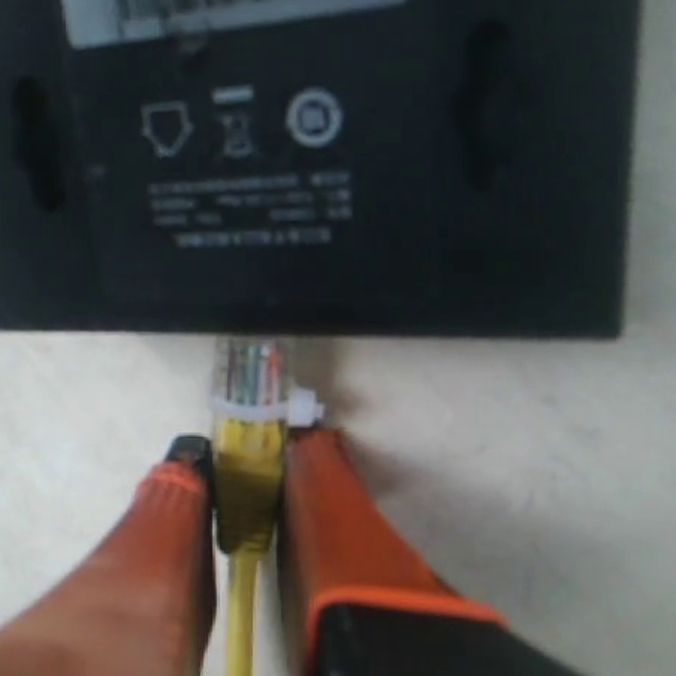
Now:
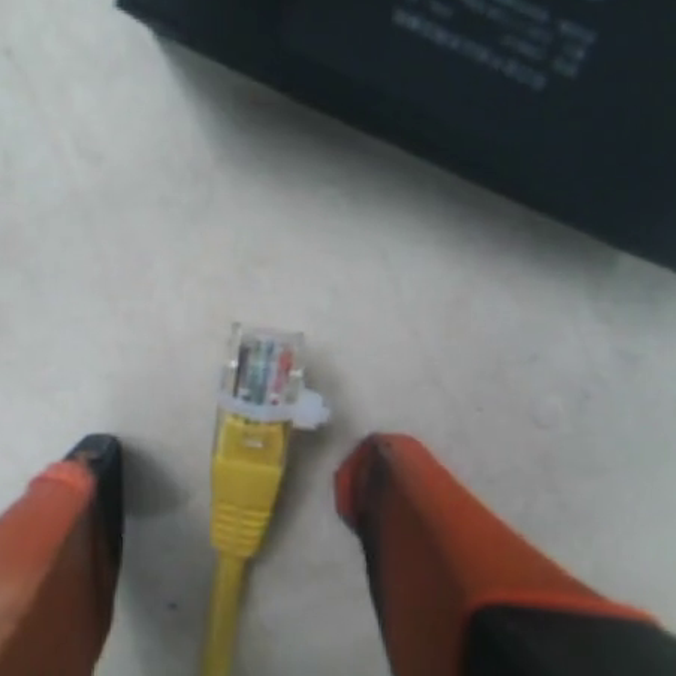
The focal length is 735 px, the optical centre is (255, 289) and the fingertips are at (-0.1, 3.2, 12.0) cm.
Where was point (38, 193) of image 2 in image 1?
[17, 384]
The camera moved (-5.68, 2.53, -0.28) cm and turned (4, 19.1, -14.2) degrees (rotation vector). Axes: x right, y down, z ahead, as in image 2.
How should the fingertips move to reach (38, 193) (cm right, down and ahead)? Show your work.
Same point in image 1: (17, 384)
Lens distortion: small
With the camera's turn undone = (17, 384) rotated by (-4, -19.1, 14.2) degrees = (-330, 352)
Disparity in x = -330 - 38 = -368 px
Pixels from centre = -330 - 255 = -585 px
Depth = (focal length * move right - pixels from centre * move ahead) / disparity = (735 * (-5.68) - (-585) * (-0.28)) / (-368) = (-4174.8 - 163.8) / (-368) = -4338.6 / (-368) = 11.8 cm
Right of the camera = (x - centre x) * depth / focal length = (38 - 255) * 11.8 / 735 = -3.5 cm
Down from the camera = (y - centre y) * depth / focal length = (193 - 289) * 11.8 / 735 = -1.5 cm
Offset = (right, down, depth) - fingertips = (-3.5, -1.5, 11.8) - (-0.1, 3.2, 12.0) = (-3.4, -4.7, -0.2) cm
Between the fingers? no
